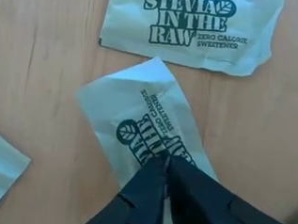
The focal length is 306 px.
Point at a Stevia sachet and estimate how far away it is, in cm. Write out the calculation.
Pixel: (196, 18)
Opposite edges: (109, 0), (271, 38)
Size in the image = √((271 − 109)² + (38 − 0)²) = 166 px
Physical size ≈ 6.0 cm
Distance from the camera = focal length × physical size ÷ size in the image = 306 × 6.0 ÷ 166 = 11.1 cm
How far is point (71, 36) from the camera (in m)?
0.11
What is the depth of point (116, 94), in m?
0.11
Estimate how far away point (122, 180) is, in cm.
10.8
